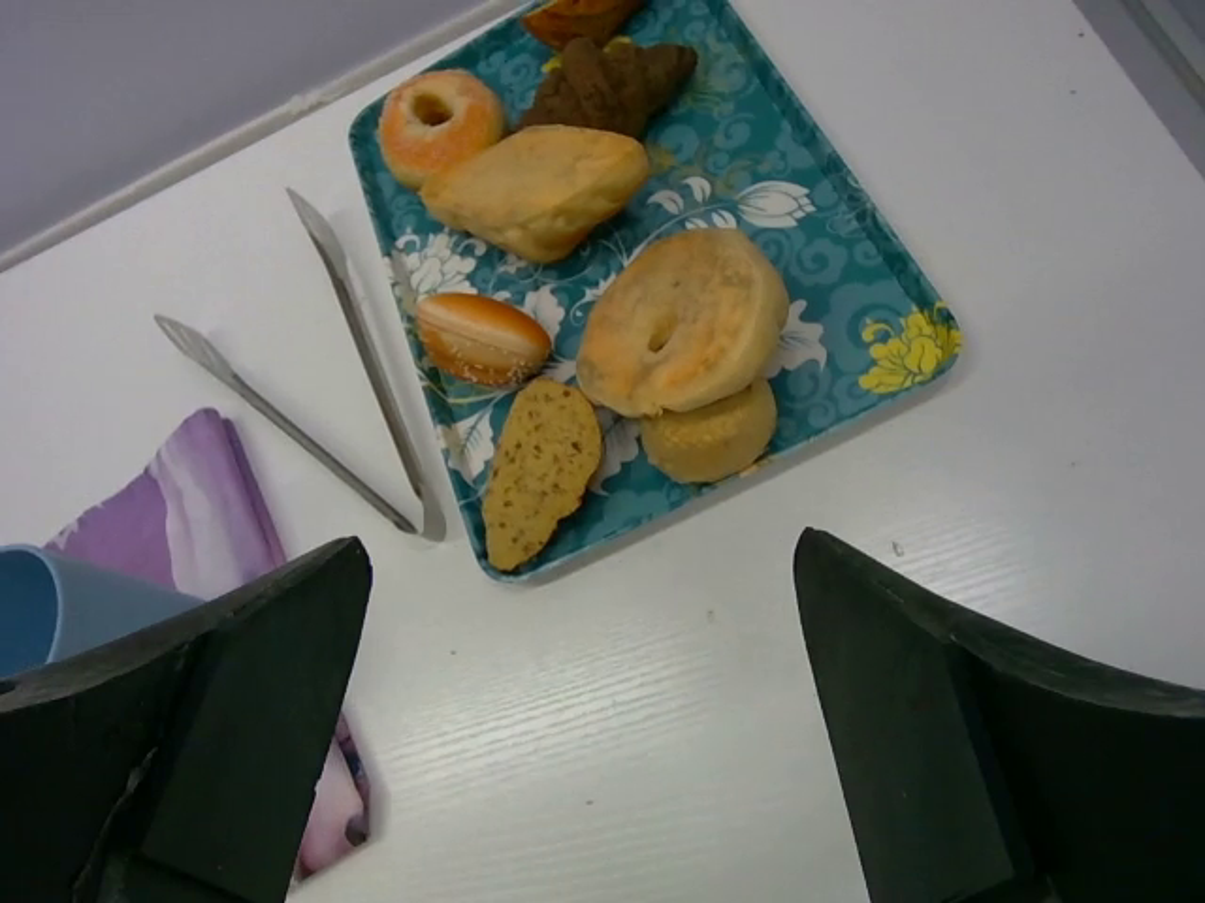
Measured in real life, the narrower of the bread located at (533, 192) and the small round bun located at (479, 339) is the small round bun.
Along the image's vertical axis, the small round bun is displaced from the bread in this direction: down.
